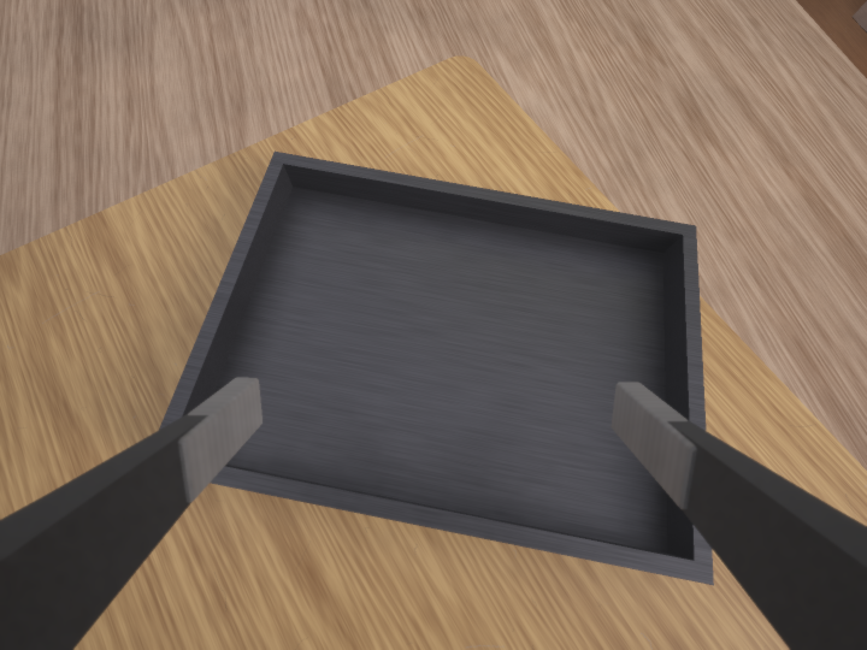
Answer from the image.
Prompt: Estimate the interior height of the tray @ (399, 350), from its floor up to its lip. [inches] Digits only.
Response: 0.6

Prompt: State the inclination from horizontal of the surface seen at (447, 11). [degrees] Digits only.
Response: 0

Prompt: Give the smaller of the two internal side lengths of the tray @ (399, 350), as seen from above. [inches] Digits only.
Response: 4.7

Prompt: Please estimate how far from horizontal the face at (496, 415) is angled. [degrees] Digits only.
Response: 0

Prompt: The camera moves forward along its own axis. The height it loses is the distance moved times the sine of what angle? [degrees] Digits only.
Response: 69

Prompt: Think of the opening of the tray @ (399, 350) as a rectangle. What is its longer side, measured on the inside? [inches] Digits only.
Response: 6.6

